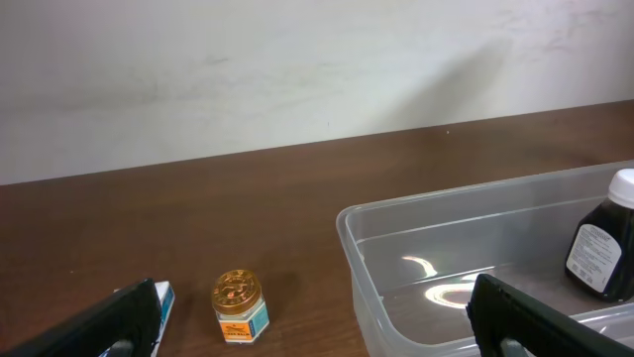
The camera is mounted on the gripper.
Measured at the fingertips, my distance to the white cap at (617,189) is 28 cm.
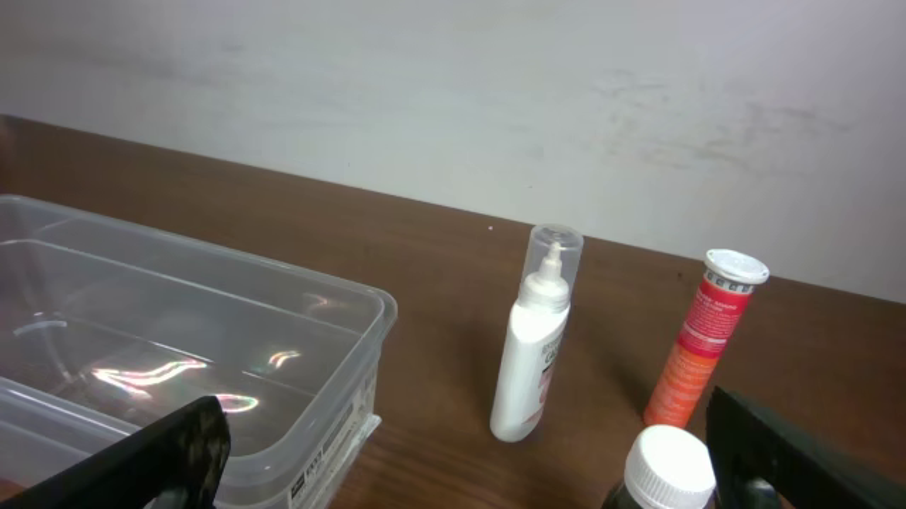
Measured at the fingertips, my distance to the white cap at (668,478) is 12 cm.
